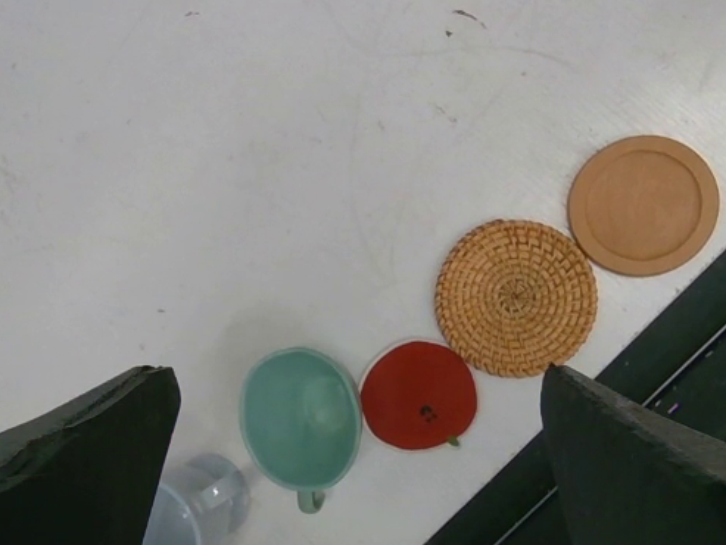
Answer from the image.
Input: If the mint green cup slid a bit leftward in the camera's view, would the room between it and the gripper become smaller or larger?
A. larger B. smaller
Output: A
Input: From the wrist camera's view, which side of the mint green cup faces away from the gripper: left or right?
A. left B. right
Output: A
Input: Were the photo reflected across its vertical midline, where would the tan round coaster at (514, 293) end up, left or right?
A. left B. right
Output: A
